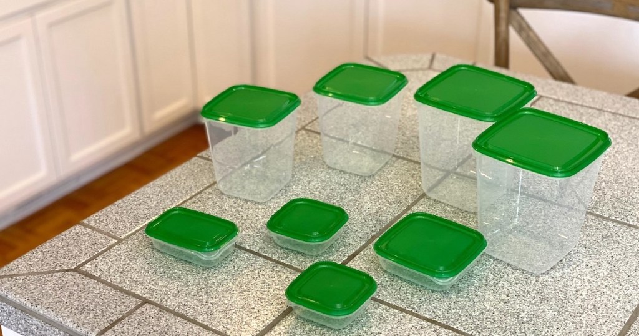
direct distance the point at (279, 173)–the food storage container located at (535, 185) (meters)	0.4
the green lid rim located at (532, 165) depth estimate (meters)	1.6
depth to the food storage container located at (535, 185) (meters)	1.7
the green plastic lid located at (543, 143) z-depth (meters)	1.7
